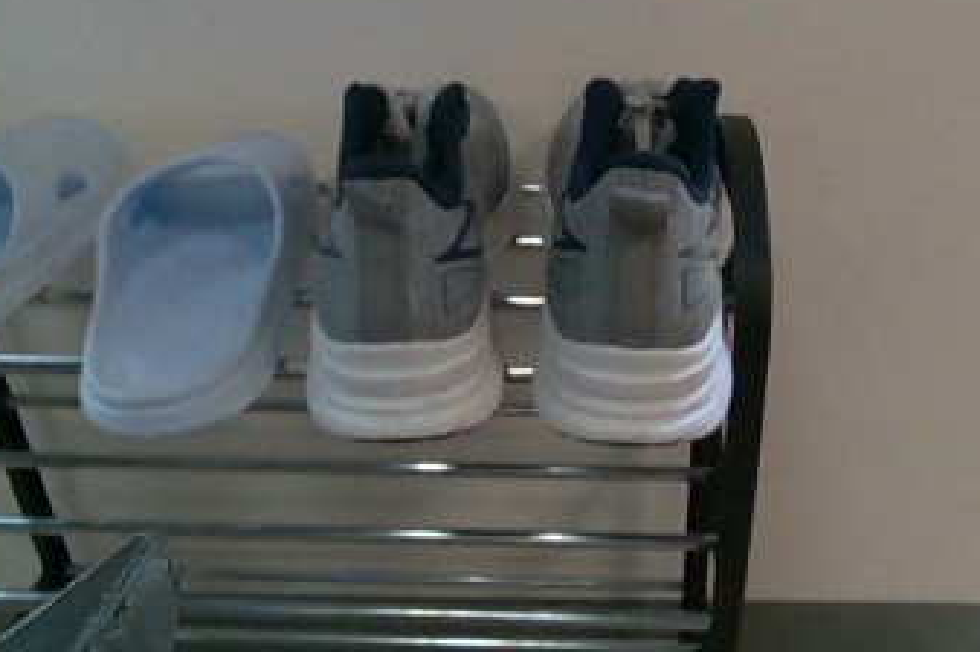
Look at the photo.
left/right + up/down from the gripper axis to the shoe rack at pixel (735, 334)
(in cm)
right: 5.8 and down: 16.3
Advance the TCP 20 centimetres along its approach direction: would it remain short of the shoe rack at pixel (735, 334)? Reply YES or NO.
YES
